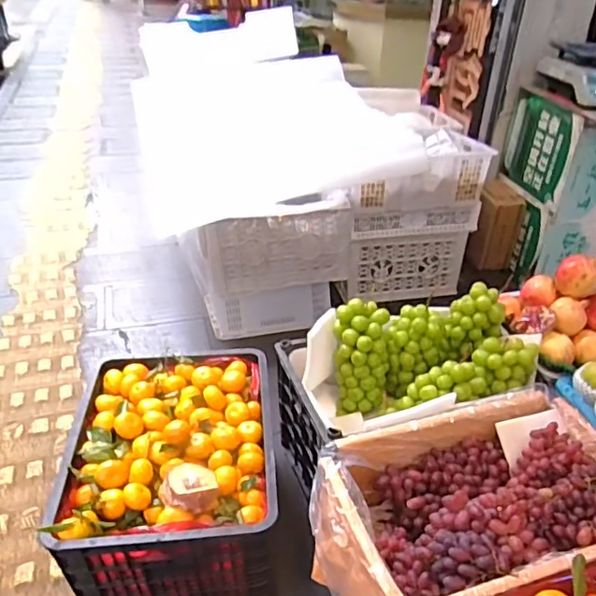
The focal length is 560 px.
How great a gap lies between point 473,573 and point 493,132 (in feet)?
5.763

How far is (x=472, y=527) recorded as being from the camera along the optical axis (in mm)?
779

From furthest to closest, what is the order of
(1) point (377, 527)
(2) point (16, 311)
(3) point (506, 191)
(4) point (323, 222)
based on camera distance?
(3) point (506, 191)
(2) point (16, 311)
(4) point (323, 222)
(1) point (377, 527)

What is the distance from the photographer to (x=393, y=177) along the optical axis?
1.658 m

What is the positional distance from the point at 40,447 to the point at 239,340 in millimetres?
637

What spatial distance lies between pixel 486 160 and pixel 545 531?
3.893ft

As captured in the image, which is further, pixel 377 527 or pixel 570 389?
pixel 570 389

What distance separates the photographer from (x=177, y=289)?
1.905m

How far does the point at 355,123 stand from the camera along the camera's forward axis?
1.737 m

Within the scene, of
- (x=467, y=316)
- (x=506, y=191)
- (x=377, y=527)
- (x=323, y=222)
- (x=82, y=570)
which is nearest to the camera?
(x=82, y=570)

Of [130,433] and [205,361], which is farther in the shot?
[205,361]

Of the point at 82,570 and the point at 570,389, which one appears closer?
the point at 82,570

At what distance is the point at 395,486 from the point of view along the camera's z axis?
900mm

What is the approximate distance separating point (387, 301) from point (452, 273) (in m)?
0.233

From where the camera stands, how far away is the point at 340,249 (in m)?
1.675

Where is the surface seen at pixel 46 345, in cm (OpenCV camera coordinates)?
(-69.8, 15.5, 164.4)

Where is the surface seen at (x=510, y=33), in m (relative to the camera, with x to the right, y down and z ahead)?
(0.702, -0.824, 1.983)

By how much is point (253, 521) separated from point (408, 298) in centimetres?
124.3

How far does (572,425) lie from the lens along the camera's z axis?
949 mm

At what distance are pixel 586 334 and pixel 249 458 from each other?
73.7 centimetres

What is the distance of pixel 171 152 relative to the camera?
6.035 ft

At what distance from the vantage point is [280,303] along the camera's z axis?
1713mm

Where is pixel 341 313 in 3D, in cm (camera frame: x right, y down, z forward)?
(9.3, 4.3, 113.7)
